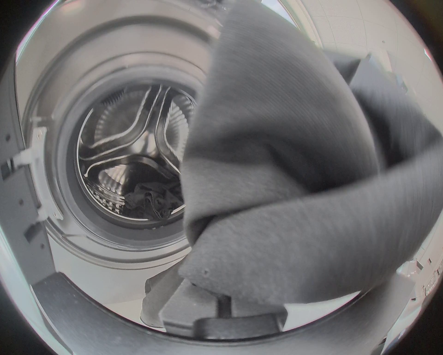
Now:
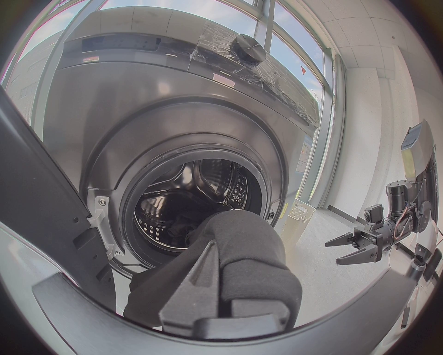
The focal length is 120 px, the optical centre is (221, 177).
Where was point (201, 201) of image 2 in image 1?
[166, 172]
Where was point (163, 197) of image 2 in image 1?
[123, 167]
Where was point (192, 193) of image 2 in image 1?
[156, 162]
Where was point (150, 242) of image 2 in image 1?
[99, 209]
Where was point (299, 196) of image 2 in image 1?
hidden
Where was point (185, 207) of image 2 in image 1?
[148, 179]
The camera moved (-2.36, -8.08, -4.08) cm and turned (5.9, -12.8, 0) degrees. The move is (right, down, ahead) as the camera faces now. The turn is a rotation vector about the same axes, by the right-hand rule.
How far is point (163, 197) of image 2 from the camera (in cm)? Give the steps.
Same point in image 1: (123, 167)
Lens distortion: too large to triangulate
Estimated depth: about 46.8 cm
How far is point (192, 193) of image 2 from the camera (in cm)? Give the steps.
Same point in image 1: (156, 162)
Lens distortion: too large to triangulate
Estimated depth: about 51.2 cm
